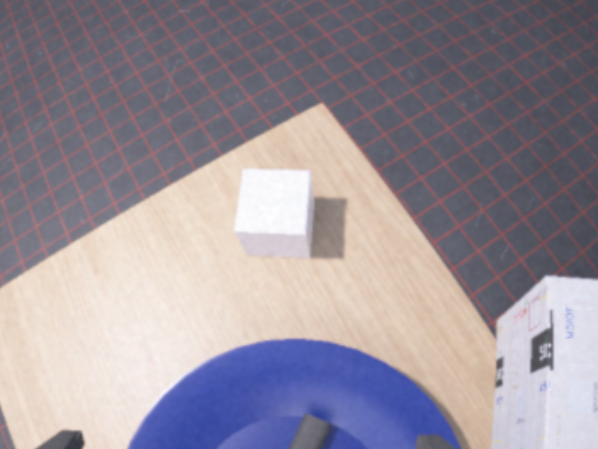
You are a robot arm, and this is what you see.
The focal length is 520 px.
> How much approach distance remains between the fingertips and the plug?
11.3 cm
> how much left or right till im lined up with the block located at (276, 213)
right by 0.9 cm
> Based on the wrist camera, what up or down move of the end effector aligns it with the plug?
down by 10.2 cm
